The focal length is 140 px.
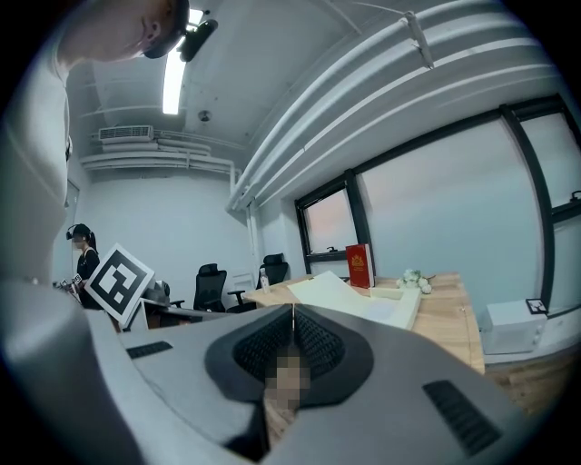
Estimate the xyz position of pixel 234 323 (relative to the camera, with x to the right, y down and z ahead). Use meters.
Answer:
(-0.034, 0.052, 0.069)

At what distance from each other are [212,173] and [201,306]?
8.039 ft

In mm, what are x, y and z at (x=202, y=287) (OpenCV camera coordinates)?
(-1286, 743, 1698)

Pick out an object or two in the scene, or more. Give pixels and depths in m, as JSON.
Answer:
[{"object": "red book", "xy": [359, 266], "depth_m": 0.793}, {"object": "white box", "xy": [401, 305], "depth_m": 0.355}]

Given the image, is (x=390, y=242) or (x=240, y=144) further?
(x=240, y=144)

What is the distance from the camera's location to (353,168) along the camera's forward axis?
132.3cm

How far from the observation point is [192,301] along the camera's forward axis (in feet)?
6.047

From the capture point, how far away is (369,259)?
737 millimetres

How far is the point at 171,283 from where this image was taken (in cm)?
169.3

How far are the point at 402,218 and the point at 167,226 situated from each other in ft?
10.420

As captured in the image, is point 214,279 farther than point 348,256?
Yes

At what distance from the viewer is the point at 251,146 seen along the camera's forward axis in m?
2.440

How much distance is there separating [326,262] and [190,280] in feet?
7.156

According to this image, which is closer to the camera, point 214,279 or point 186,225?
point 214,279

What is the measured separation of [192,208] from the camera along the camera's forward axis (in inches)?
83.26

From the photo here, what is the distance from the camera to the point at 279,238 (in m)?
2.020

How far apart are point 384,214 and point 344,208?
1.499 ft

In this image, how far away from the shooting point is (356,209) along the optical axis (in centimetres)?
131.6
